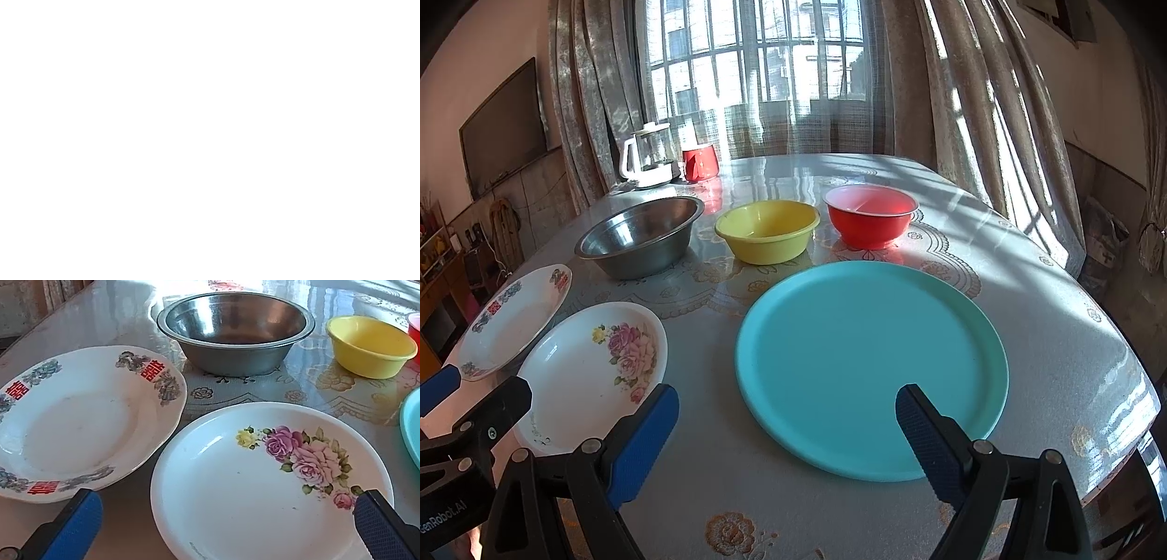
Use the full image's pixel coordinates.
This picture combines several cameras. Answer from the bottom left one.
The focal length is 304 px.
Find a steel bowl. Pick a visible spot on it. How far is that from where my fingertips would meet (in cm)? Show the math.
Where the fingertips would meet: pixel (227, 481), depth: about 13.1 cm
Steel bowl: pixel (234, 333), depth: about 38.8 cm
Forward = object depth - fingertip depth = 38.8 - 13.1 = 25.7 cm
Right of the fingertips: about 1.0 cm
Down from the fingertips: about -12.3 cm
Distance = sqrt(forward^2 + right^2 + down^2) = sqrt(25.7^2 + 1.0^2 + (-12.3)^2) = 28.5 cm
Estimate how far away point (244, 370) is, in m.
0.308
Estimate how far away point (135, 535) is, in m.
0.177
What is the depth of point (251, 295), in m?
0.389
